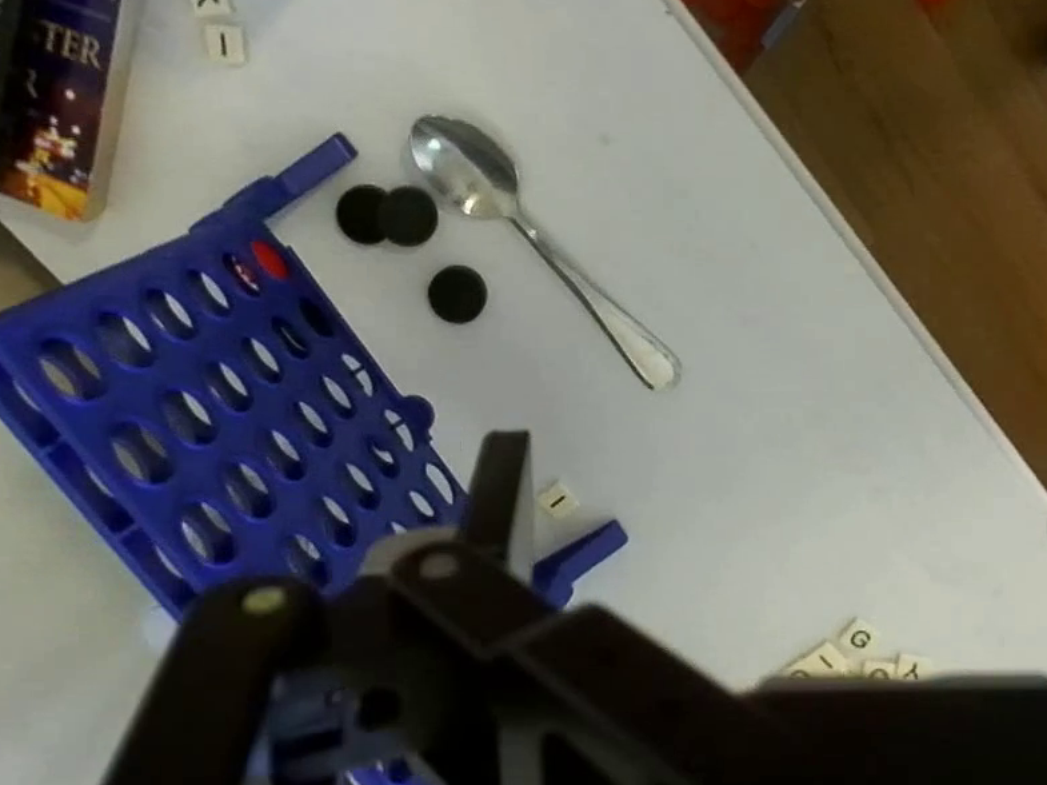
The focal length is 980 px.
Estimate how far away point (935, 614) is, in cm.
56.8
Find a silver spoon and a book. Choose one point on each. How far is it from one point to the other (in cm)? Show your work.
Silver spoon: pixel (464, 162), depth ≈ 49.6 cm
Book: pixel (72, 52), depth ≈ 48.4 cm
Offset in the image plane ≈ 19.9 cm
Depth offset = 49.6 - 48.4 = 1.2 cm
Straight-line distance = √(offset in the image plane² + depth offset²) = √(19.9² + 1.2²) = 19.9 cm
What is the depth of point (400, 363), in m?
0.552
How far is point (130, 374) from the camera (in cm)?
33.8
